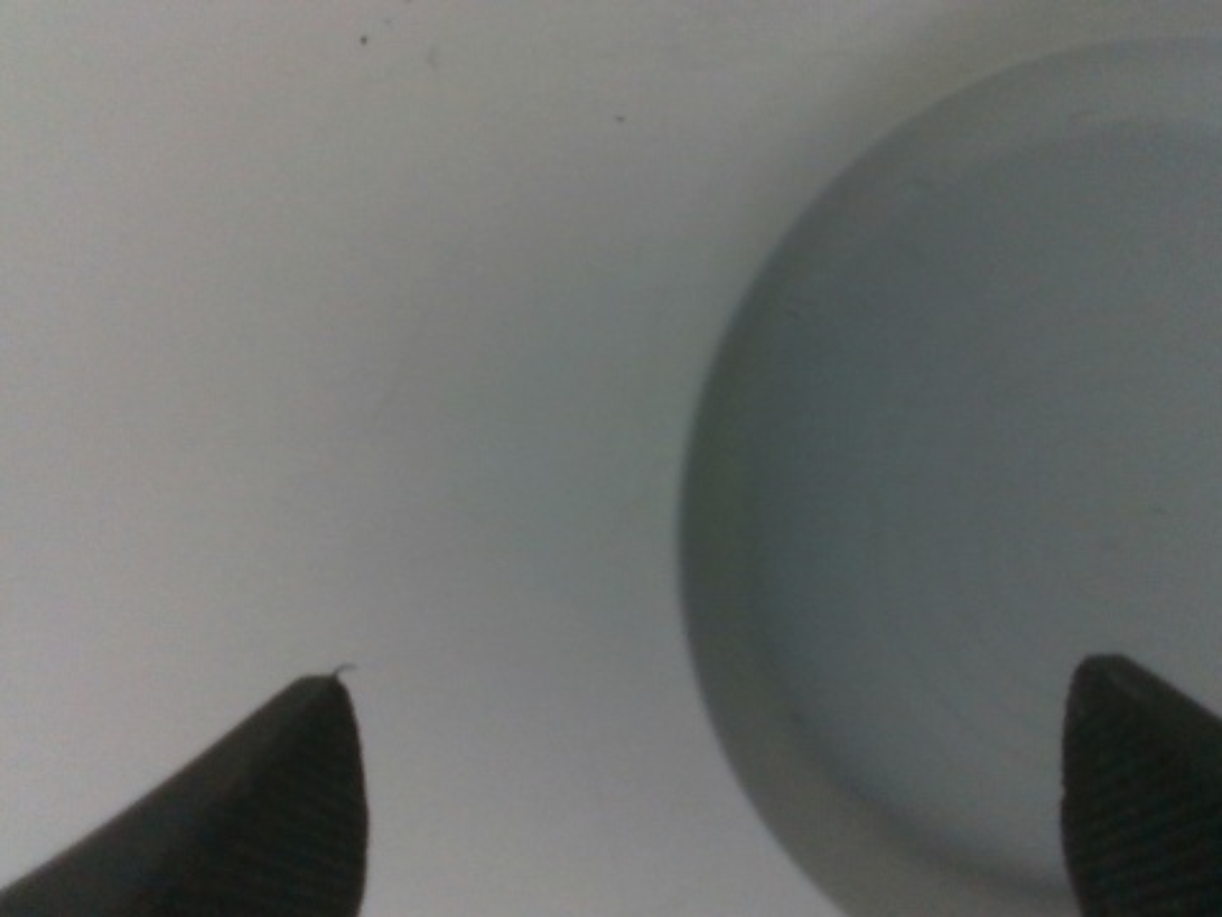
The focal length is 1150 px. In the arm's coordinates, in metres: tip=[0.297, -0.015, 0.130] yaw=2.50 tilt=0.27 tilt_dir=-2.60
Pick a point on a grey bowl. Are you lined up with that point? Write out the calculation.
Grey bowl: at (1131, 459)
Spot straight below the gripper: (636, 551)
Gap right in the image ≈ 0.099 m
Gap up in the image ≈ 0.016 m
Image right, in the arm's axes = (cos(yaw), sin(yaw)) = (cos(2.50), sin(2.50)) = (-0.801, 0.598)
Image up, in the arm's axes = (-sin(yaw), cos(yaw)) = (-0.598, -0.801)
Move = gap right · image right + gap up · image up = 0.099 · (-0.801, 0.598) + 0.016 · (-0.598, -0.801) = (-0.089, 0.046) m
Goal = tip + move = (0.297, -0.015) + (-0.089, 0.046) = (0.208, 0.031) m
Length of the move = √((-0.089)² + 0.046²) = 0.100 m
Lined up (within 0.02 m)? 0.100 ≥ 0.02, so no
